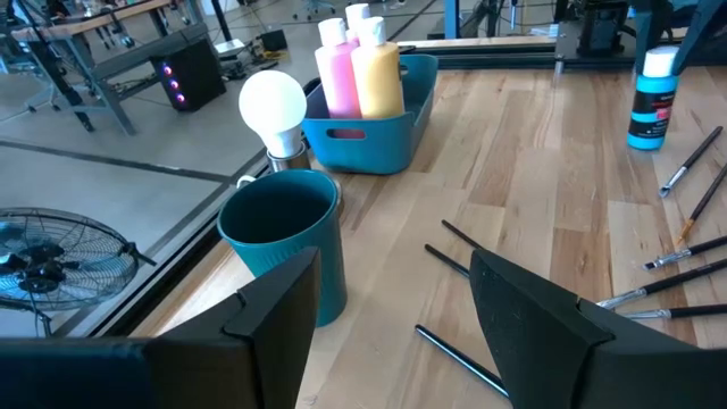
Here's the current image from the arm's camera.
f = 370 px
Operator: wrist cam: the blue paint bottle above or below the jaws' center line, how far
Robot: A correction of 0.048 m up.
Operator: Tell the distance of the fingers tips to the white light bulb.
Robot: I estimate 0.244 m.
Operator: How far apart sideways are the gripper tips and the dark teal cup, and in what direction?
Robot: I'd say 0.079 m left.
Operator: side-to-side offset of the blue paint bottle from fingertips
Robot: 0.274 m right, more or less.
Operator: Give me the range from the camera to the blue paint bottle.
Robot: 0.355 m.
